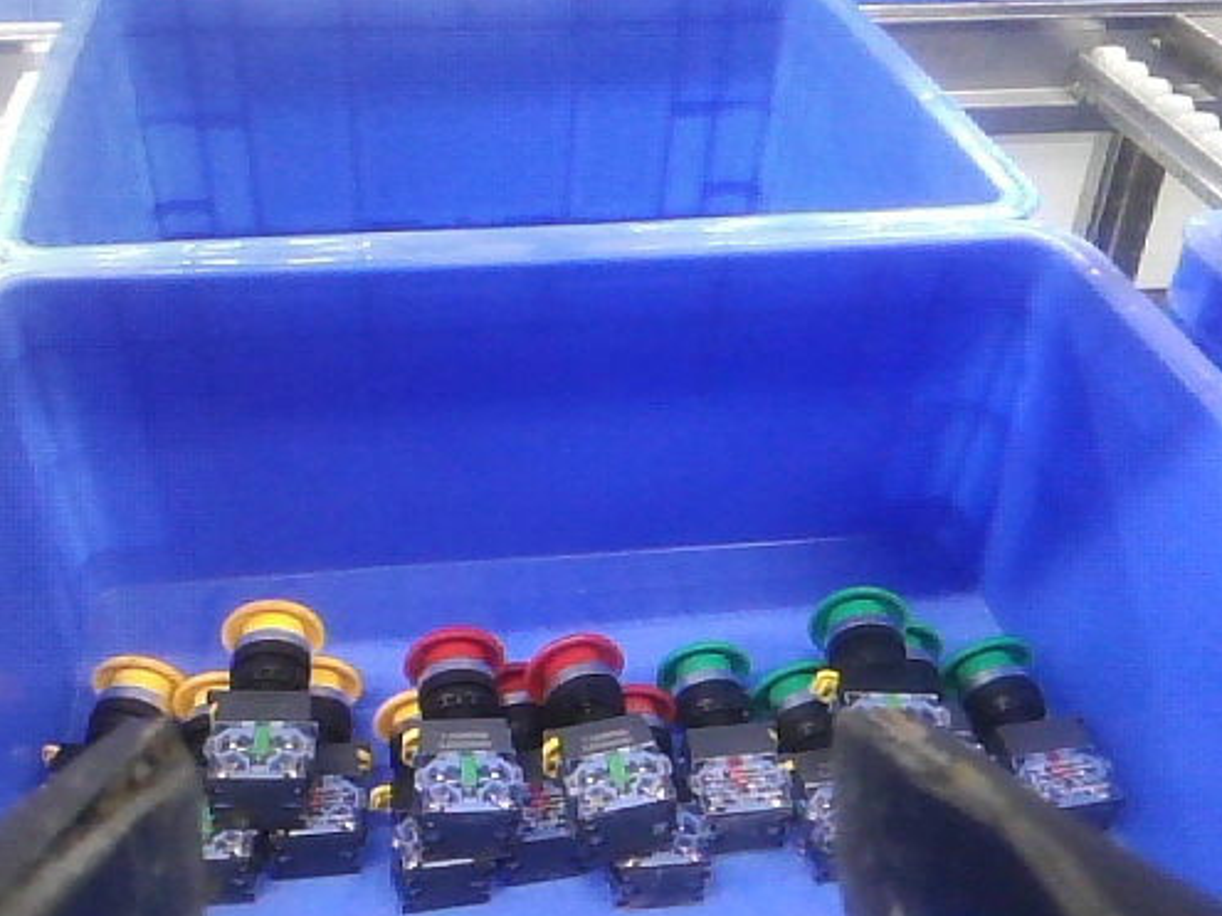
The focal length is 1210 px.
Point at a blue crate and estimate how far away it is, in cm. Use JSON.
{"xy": [211, 112], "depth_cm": 72.4}
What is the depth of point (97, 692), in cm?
47.1
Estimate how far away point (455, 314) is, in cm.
46.7
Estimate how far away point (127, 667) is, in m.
0.461
